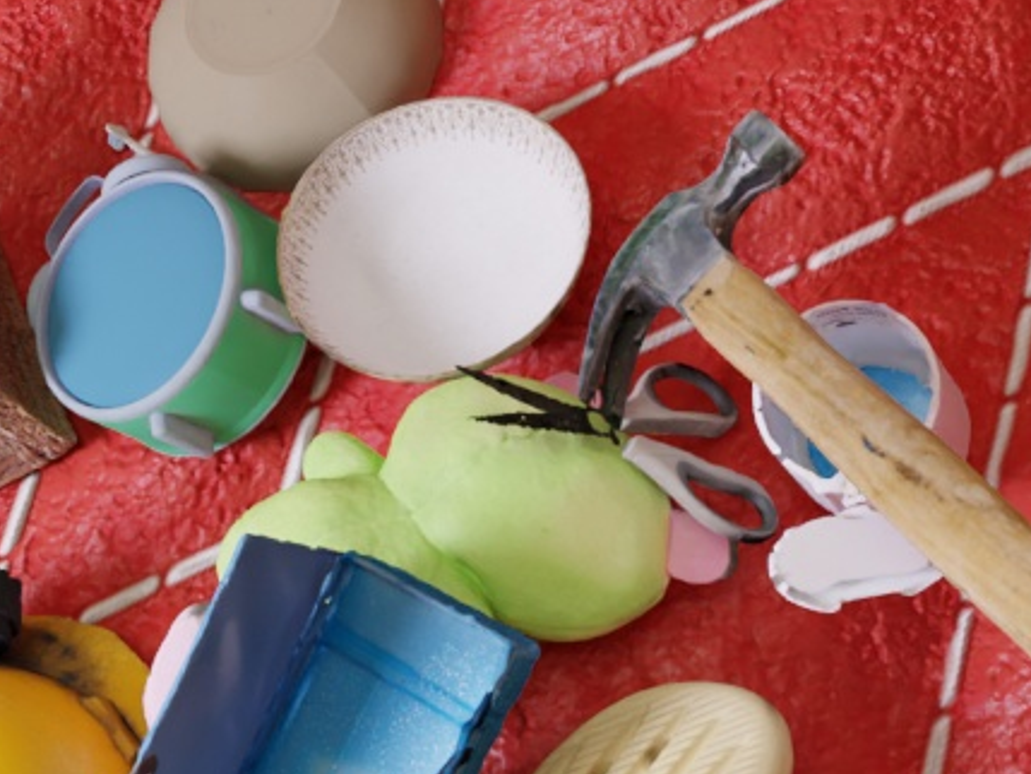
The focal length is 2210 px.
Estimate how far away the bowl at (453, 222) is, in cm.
99.6
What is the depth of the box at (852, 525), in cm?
87.0
